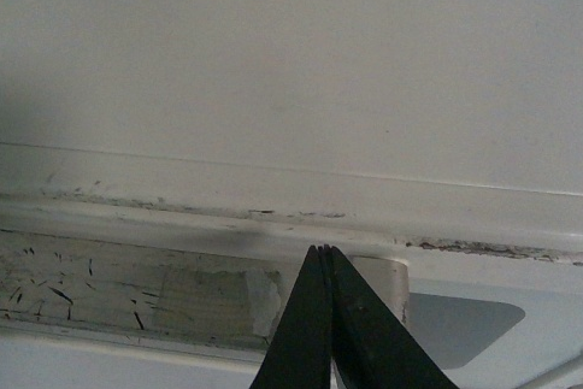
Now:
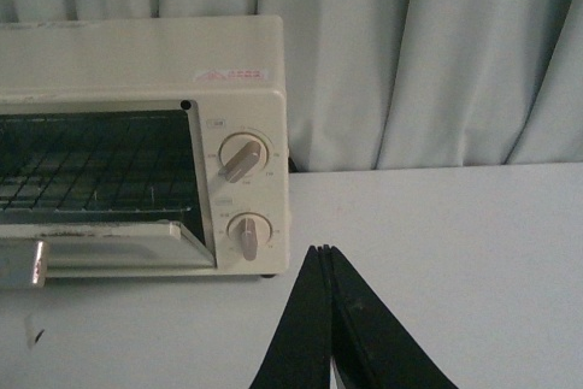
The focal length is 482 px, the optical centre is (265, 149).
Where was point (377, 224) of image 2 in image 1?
out of view
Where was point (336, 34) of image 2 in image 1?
out of view
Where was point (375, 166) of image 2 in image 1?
out of view
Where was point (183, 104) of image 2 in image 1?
out of view
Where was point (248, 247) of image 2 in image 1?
out of view
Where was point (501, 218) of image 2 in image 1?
out of view
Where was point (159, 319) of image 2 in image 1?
out of view
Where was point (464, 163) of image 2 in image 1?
out of view
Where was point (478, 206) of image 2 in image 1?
out of view
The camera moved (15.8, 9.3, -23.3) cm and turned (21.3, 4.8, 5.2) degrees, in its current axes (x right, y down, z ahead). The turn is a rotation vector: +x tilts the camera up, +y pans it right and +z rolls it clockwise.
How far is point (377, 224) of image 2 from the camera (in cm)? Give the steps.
In image 1: out of view, so can't triangulate
Estimated depth ≈ 51.6 cm
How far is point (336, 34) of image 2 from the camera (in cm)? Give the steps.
In image 1: out of view, so can't triangulate
Estimated depth ≈ 49.9 cm
